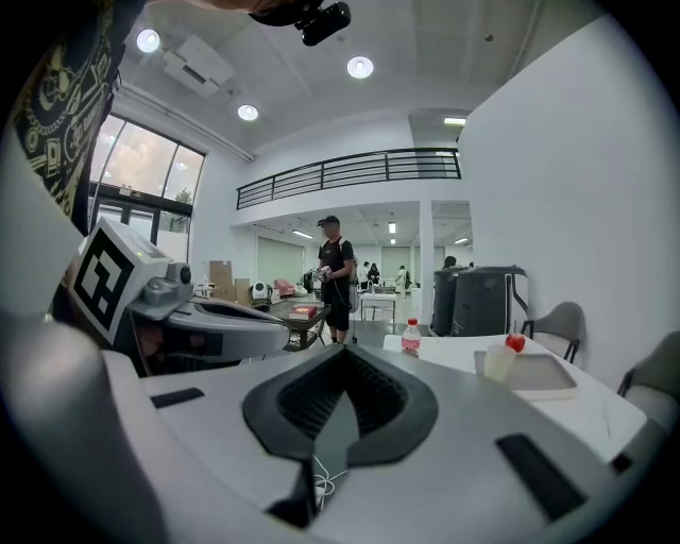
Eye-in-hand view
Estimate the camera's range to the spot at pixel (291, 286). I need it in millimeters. 6788 millimeters
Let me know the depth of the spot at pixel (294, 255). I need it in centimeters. 762.0 centimeters
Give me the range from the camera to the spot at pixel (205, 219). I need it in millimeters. 3486 millimeters
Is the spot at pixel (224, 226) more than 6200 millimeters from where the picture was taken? No
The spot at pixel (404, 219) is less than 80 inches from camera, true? No
